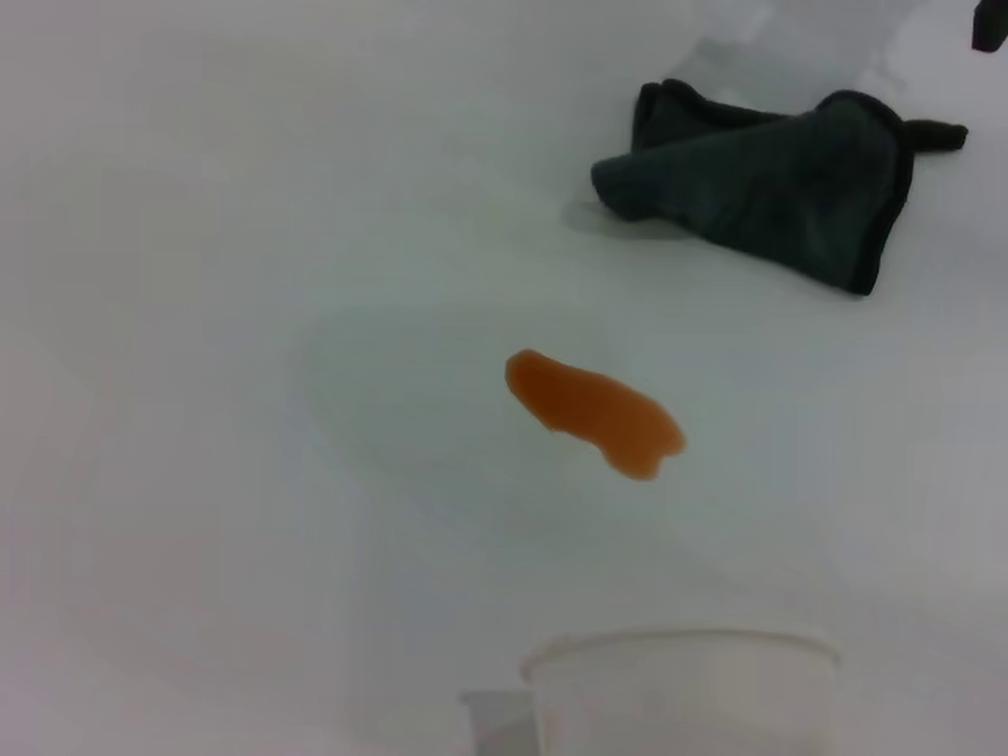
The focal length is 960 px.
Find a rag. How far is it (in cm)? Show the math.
Pixel: (772, 181)
Edge pixels: (634, 120), (901, 208)
Size in pixels = √((901 - 634)² + (208 - 120)²) = 281 px
True size ≈ 11.1 cm
Depth = focal length × true size / size in pixels = 960 × 11.1 / 281 = 37.9 cm
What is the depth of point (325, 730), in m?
0.240
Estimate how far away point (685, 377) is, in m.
0.326
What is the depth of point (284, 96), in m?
0.380
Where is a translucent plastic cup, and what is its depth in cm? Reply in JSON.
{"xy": [678, 678], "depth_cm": 26.0}
